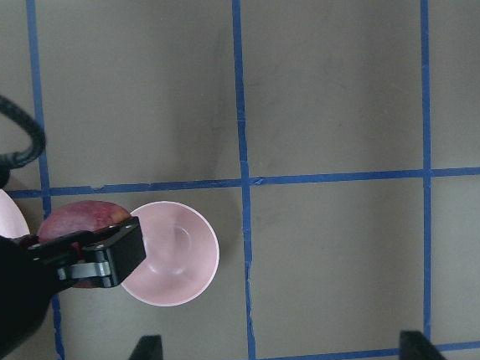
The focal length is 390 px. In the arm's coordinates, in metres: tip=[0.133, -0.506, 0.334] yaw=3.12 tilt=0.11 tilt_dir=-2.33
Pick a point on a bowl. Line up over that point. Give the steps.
Bowl: pixel (178, 270)
Going straight down, the gripper lands at: (242, 241)
Offset right in the image ≈ -0.083 m
Offset up in the image ≈ -0.035 m
Image right, in the arm's axes = (cos(yaw), sin(yaw)) = (cos(3.12), sin(3.12)) = (-1.000, 0.022)
Image up, in the arm's axes = (-sin(yaw), cos(yaw)) = (-0.022, -1.000)
Move = offset right × image right + offset up × image up = -0.083 × (-1.000, 0.022) + (-0.035) × (-0.022, -1.000) = (0.084, 0.033) m
Goal = tip + move = (0.133, -0.506) + (0.084, 0.033) = (0.217, -0.473) m
Distance to move = √(0.084² + 0.033²) = 0.090 m
Lined up before moving (within 0.02 m)? 0.090 ≥ 0.02, so no
